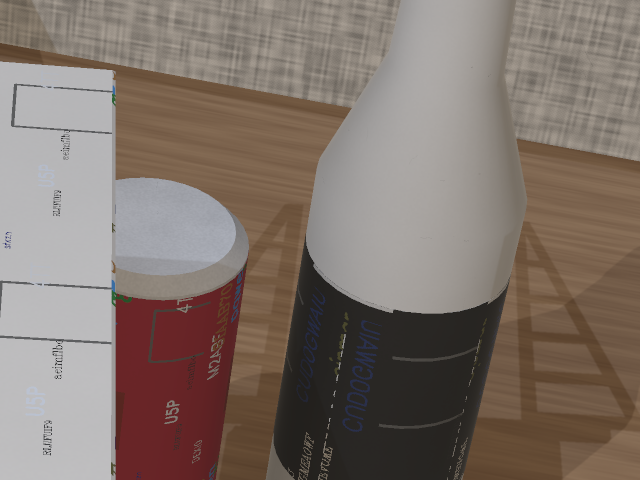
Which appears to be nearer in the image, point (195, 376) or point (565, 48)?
point (195, 376)

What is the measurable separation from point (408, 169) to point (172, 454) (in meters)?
0.103

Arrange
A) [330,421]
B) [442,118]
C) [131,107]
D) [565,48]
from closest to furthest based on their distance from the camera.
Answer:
[442,118] → [330,421] → [131,107] → [565,48]

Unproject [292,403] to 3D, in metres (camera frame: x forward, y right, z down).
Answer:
(0.620, -0.008, 0.048)

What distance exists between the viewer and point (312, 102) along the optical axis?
88.3cm

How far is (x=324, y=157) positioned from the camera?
1.924ft

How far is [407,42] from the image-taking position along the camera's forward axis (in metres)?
0.554

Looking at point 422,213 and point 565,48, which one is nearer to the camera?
point 422,213

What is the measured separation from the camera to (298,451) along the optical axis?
62.3 centimetres

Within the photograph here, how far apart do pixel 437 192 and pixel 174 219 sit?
71 mm

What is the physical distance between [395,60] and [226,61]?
1.320ft

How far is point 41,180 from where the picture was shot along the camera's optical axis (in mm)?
422

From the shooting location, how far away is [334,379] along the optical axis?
1.968 feet

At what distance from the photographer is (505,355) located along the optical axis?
0.759 m

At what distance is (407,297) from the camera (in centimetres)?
57.6

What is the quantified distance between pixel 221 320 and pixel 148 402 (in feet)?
0.098

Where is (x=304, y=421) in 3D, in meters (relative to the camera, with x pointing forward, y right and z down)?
(0.616, -0.005, 0.053)

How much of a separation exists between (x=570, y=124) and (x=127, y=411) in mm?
431

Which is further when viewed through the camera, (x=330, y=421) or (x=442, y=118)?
(x=330, y=421)

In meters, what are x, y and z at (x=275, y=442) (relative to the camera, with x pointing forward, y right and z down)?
(0.638, -0.014, 0.062)

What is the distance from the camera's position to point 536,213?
2.749 ft

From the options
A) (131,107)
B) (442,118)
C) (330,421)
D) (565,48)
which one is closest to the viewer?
(442,118)

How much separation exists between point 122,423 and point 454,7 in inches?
5.65
